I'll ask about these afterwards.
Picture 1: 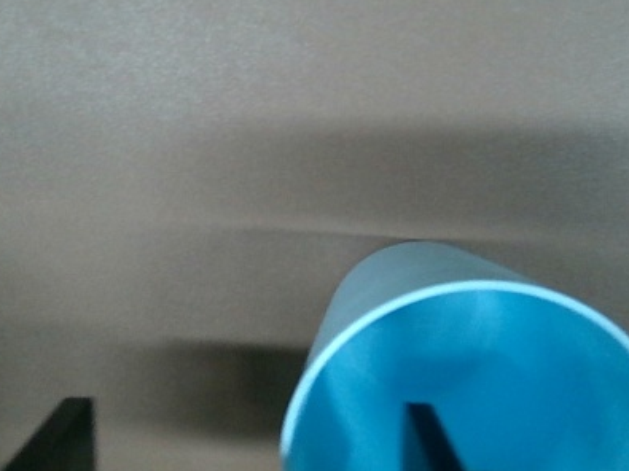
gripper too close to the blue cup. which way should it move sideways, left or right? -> left
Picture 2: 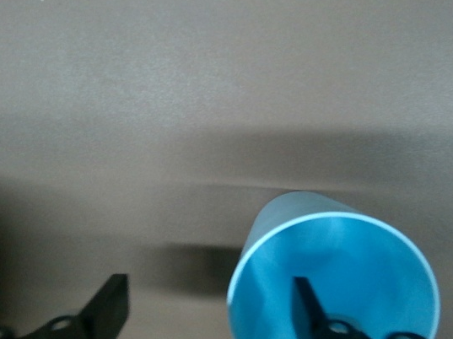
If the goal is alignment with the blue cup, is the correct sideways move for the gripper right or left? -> right
